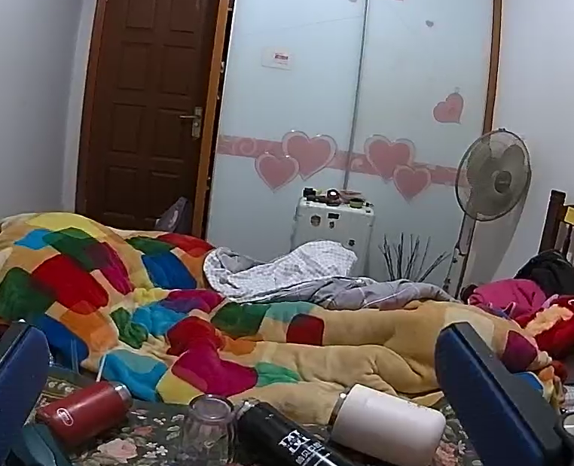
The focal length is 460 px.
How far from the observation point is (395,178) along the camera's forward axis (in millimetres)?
2490

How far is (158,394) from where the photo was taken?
2.543ft

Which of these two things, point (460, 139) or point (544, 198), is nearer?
point (544, 198)

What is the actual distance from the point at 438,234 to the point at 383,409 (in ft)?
7.05

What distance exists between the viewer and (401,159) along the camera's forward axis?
247.2cm

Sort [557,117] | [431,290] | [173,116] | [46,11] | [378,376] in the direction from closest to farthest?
[378,376] → [431,290] → [557,117] → [46,11] → [173,116]

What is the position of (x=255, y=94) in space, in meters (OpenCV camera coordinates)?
(-0.158, -0.726, 2.355)

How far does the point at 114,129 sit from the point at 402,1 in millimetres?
1999

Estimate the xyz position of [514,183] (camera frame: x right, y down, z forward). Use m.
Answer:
(1.073, -0.213, 1.988)

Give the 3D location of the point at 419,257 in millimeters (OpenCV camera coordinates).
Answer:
(751, 146, 2545)

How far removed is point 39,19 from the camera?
6.929ft

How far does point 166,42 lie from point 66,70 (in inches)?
27.27

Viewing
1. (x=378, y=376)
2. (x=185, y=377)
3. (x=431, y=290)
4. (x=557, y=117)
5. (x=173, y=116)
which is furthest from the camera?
(x=173, y=116)

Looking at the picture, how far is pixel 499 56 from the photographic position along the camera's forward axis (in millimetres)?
2361

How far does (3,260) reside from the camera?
955 millimetres

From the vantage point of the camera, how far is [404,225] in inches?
99.86

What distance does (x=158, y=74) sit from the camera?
2.83 m

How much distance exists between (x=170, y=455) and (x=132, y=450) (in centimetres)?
4.8

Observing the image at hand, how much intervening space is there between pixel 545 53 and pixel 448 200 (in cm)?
99.0

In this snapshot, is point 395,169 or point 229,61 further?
point 395,169

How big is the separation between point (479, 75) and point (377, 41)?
0.65 m

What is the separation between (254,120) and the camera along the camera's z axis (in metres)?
2.39

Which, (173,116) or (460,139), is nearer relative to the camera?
(460,139)
